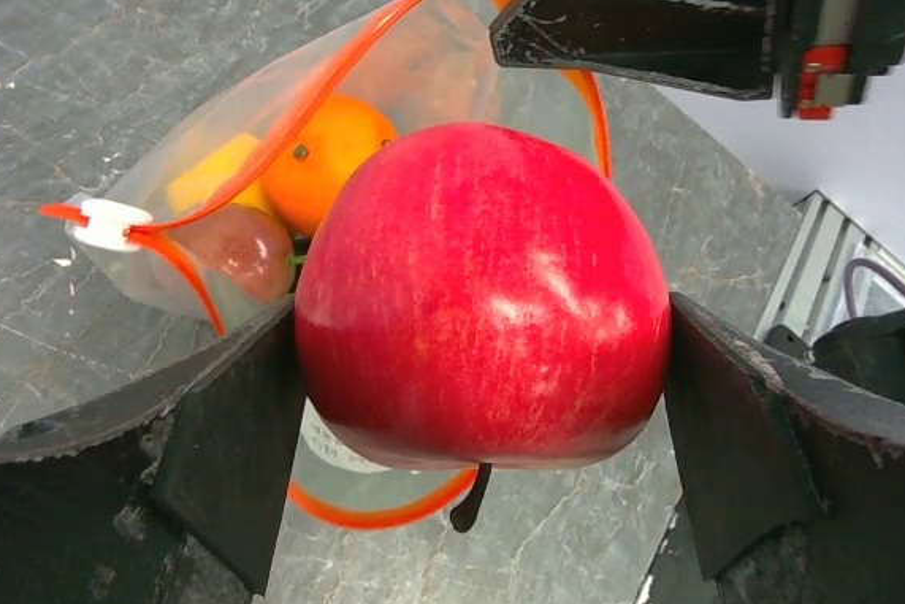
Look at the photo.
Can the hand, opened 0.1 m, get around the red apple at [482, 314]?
Yes
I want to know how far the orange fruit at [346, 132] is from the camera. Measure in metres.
Around 0.304 m
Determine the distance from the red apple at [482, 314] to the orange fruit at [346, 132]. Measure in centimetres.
Around 22.5 cm
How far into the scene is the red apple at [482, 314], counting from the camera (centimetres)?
Around 10.0 cm
